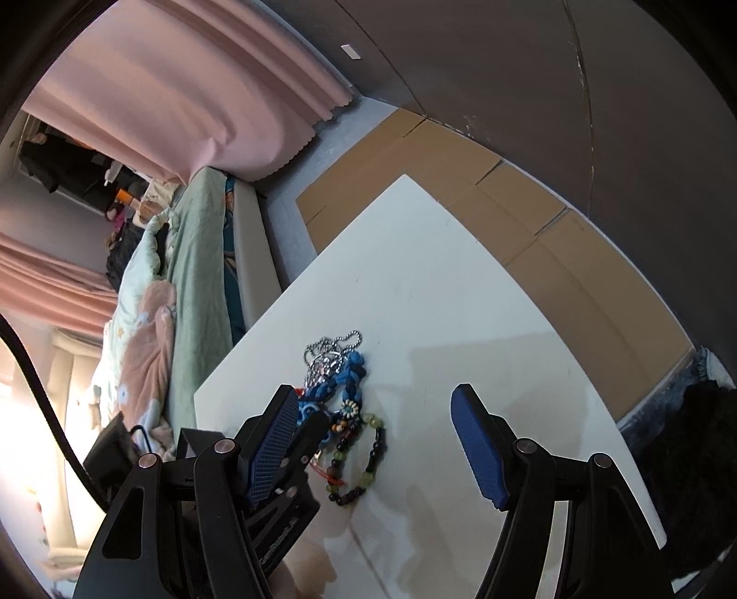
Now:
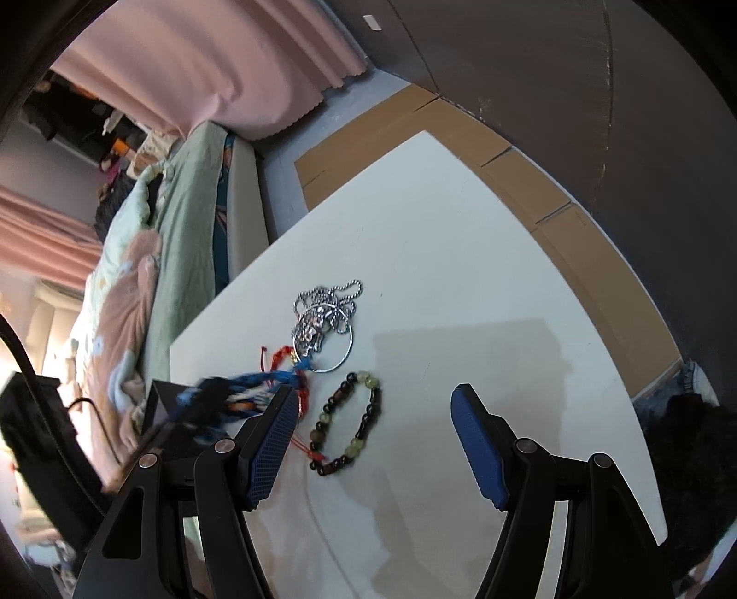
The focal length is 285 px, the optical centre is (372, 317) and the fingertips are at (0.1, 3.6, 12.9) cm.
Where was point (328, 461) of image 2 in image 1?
[345, 491]
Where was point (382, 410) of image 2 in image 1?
[387, 446]
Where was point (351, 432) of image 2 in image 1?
[362, 467]
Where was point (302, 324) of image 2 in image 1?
[312, 372]
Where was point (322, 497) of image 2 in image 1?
[342, 528]
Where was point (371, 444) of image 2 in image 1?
[380, 476]
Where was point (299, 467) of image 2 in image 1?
[320, 497]
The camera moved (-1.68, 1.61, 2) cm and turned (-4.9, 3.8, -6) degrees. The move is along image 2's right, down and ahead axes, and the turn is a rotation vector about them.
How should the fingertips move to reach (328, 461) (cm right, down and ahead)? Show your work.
Same point in image 1: (345, 491)
Lens distortion: too large to triangulate
Depth by eye ≈ 18.2 cm
Right of the camera ≈ -3.2 cm
Down from the camera ≈ 10.2 cm
Offset = (right, down, depth) - fingertips = (-3.2, 10.2, 18.2) - (0.1, 3.6, 12.9) = (-3.3, 6.6, 5.3) cm
Between the fingers? no
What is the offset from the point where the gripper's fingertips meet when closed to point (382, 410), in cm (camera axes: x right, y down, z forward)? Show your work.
Same point in image 1: (387, 446)
Lens distortion: small
With the camera's turn undone = (387, 446) rotated by (4.9, -3.8, 6) degrees = (356, 418)
Parallax in x = 356 - 382 = -26 px
Pixels from centre = 356 - 372 = -16 px
Depth = (focal length * move right - pixels from centre * move ahead) / parallax = (285 * (-1.68) - (-16) * 2) / (-26) = (-478.8 - (-32)) / (-26) = -446.8 / (-26) = 17.2 cm
Right of the camera ≈ 0.6 cm
Down from the camera ≈ 5.8 cm
Offset = (right, down, depth) - fingertips = (0.6, 5.8, 17.2) - (0.1, 3.6, 12.9) = (0.5, 2.2, 4.3) cm
Between the fingers? no
